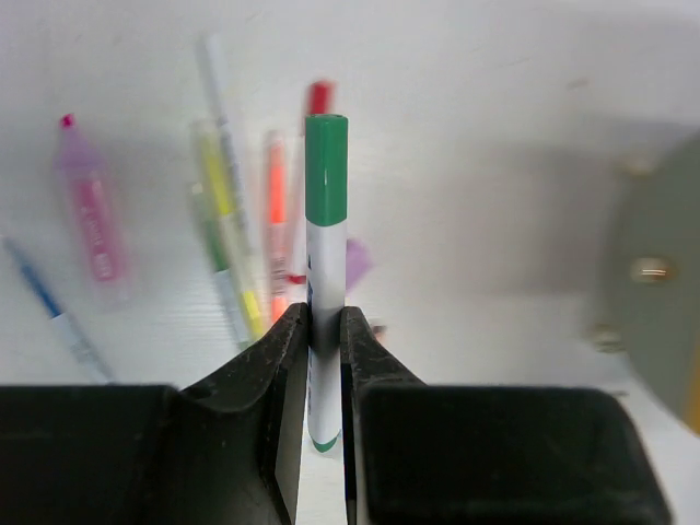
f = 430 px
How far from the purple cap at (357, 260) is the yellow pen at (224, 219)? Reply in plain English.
roughly 90 mm
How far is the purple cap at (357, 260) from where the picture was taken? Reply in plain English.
288 mm or so.
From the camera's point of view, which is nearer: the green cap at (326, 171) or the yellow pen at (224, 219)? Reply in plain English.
Closer: the green cap
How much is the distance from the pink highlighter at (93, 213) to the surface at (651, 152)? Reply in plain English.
About 418 mm.
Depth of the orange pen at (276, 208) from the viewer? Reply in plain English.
Somewhere near 261 mm.
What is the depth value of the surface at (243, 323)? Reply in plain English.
I'd say 270 mm.
